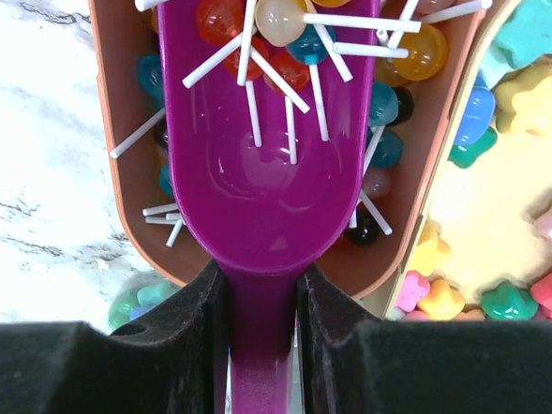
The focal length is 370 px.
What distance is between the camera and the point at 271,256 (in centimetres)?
11.5

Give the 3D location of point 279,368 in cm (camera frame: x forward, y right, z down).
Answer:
(12.1, 0.1, 5.4)

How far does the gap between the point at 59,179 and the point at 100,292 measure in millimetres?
75

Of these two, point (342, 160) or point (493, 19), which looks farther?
point (342, 160)

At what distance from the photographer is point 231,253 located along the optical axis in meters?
0.114

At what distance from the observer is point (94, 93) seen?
0.509 ft

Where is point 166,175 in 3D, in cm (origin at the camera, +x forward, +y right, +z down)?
(14.7, -4.4, -1.2)

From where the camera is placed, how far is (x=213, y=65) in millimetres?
109

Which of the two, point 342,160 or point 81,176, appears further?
point 81,176

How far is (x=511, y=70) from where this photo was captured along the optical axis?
0.387 feet

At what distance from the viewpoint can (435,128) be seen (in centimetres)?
10.5

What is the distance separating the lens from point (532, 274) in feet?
0.544

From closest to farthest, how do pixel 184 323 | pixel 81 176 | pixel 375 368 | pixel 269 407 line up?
1. pixel 375 368
2. pixel 184 323
3. pixel 269 407
4. pixel 81 176

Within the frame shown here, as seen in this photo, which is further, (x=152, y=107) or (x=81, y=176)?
(x=81, y=176)

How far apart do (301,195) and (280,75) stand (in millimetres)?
41

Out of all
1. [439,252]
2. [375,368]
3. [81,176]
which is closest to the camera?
[375,368]

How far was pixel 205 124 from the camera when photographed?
0.400 ft

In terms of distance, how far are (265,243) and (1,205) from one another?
16.0cm

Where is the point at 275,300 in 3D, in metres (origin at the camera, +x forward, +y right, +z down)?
(0.113, 0.000, 0.029)

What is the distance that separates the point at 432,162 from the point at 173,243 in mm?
103

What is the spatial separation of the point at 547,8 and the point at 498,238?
97 mm

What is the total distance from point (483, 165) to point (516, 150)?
1.3 centimetres

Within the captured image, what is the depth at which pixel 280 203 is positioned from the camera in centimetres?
13.1
